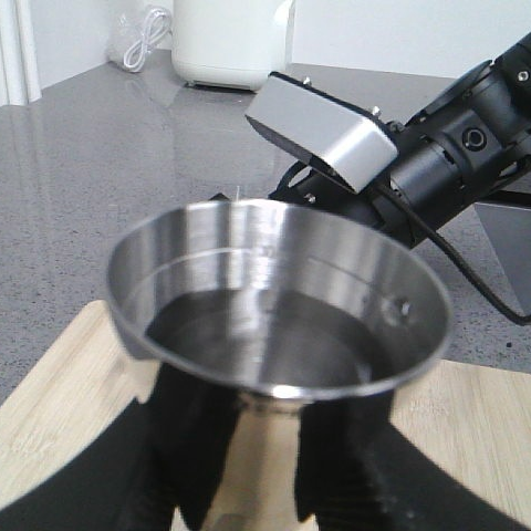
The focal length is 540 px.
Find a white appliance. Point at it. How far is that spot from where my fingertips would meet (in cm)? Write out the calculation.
Where the fingertips would meet: pixel (248, 398), depth ≈ 11.6 cm
White appliance: pixel (229, 41), depth ≈ 91.0 cm
Forward = object depth - fingertip depth = 91.0 - 11.6 = 79.4 cm
Right of the fingertips ≈ -3.5 cm
Down from the fingertips ≈ -36.9 cm
Total distance = √(forward² + right² + down²) = √(79.4² + (-3.5)² + (-36.9)²) = 87.6 cm
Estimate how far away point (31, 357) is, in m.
0.32
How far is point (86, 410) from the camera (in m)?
0.27
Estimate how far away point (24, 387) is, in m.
0.28
